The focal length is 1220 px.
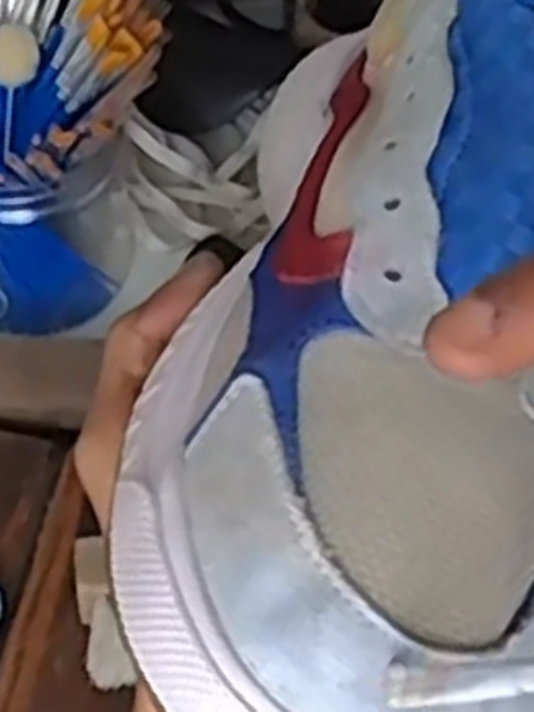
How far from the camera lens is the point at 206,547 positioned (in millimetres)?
228

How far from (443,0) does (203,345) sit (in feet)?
0.320

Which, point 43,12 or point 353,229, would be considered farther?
point 43,12

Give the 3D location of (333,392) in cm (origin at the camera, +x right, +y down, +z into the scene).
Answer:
(1.3, 0.7, 24.4)

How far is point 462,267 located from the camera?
254 mm

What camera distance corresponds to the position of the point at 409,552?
0.223 m

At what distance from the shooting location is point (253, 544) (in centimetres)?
22.4

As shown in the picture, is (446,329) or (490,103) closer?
(446,329)

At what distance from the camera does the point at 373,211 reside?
26.3cm

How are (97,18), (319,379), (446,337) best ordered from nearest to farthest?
(446,337) < (319,379) < (97,18)

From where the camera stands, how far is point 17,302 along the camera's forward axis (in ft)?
1.756

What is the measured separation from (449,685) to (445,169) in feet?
0.376

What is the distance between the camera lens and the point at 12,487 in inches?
18.07

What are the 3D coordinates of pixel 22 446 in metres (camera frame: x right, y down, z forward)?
(-0.095, 0.035, 0.469)

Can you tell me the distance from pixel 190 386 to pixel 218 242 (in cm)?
29.6

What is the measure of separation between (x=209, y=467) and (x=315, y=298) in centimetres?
4.4

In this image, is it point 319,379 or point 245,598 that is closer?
point 245,598

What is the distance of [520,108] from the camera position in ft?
0.863

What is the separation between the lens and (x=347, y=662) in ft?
0.683

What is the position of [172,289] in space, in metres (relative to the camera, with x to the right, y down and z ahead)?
(-0.025, -0.018, 0.322)

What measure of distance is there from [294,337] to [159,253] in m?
0.317

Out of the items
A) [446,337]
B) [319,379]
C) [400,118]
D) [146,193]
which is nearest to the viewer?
[446,337]
